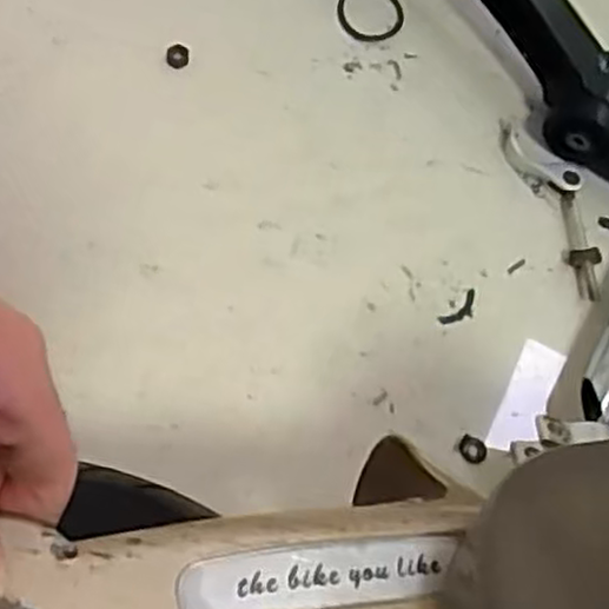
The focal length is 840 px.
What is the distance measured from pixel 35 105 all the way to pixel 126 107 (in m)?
0.052

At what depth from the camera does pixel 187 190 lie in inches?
18.09

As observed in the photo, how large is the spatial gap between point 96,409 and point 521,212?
25.5 cm

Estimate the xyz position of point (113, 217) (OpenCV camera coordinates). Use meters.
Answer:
(-0.104, -0.048, 0.448)

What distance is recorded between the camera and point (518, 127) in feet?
1.617

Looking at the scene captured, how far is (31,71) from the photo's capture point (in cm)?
46.8

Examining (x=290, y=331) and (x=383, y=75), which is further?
(x=383, y=75)

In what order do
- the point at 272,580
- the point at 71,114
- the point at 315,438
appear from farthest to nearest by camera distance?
the point at 71,114 > the point at 315,438 > the point at 272,580

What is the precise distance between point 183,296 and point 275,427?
0.272ft

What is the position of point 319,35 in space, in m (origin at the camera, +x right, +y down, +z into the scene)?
(0.010, -0.163, 0.494)

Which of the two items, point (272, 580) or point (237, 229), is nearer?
point (272, 580)

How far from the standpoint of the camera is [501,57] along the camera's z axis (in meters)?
0.513

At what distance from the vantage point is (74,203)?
1.468 ft

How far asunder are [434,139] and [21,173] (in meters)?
0.236

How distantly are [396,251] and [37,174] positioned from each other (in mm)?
202

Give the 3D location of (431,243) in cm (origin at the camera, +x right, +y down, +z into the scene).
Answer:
(6.9, -3.4, 46.1)

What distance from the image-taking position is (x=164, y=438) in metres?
0.414

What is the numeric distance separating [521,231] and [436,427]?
0.404 ft

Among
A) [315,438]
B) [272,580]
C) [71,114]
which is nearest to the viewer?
[272,580]

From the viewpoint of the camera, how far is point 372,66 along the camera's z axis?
0.497m

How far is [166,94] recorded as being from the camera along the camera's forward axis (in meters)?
0.477

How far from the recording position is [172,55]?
47.5 cm

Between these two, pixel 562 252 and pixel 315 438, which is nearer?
pixel 315 438
